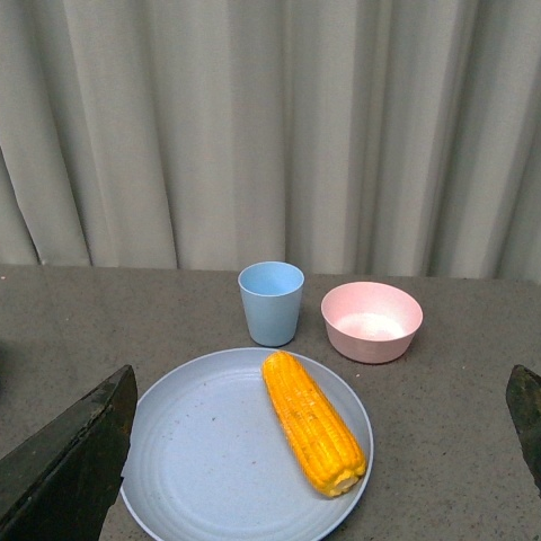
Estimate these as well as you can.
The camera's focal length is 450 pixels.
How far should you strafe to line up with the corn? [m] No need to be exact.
Right 0.03 m
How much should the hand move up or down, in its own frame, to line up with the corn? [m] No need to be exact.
Down 0.24 m
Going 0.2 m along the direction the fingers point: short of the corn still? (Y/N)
N
